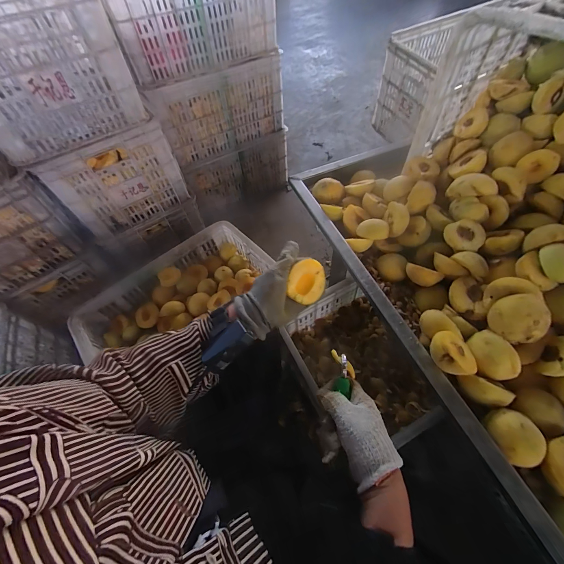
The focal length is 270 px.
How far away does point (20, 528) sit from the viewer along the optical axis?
0.510ft

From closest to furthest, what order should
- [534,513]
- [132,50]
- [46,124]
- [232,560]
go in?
[232,560], [534,513], [46,124], [132,50]

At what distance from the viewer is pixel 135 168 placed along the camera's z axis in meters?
0.780

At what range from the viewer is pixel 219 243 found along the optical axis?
3.053ft

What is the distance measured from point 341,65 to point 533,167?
230.6 cm

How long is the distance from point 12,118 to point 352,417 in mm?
869

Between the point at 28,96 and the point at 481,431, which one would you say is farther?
the point at 28,96

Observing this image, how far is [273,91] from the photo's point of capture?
40.92 inches

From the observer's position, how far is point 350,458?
0.324 metres

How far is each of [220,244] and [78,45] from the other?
0.560m

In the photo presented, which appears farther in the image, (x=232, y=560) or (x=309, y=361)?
(x=309, y=361)

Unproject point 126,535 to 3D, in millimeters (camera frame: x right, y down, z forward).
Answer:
(-113, 186, 198)

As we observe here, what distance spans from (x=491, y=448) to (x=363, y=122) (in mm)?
1815

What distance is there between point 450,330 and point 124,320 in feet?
2.585

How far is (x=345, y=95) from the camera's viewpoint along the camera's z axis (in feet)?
6.290

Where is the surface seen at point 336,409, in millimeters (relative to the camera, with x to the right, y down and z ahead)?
(67, 158, 336)

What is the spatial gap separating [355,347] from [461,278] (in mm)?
333

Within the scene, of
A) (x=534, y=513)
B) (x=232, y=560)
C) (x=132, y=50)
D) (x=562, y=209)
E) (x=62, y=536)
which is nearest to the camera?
(x=62, y=536)

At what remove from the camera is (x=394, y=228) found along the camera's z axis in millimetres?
575

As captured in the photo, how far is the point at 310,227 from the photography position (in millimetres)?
1249

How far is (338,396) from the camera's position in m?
0.350

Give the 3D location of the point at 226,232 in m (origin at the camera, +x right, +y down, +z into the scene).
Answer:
(-0.181, -0.162, 0.887)

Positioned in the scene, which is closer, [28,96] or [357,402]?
[357,402]
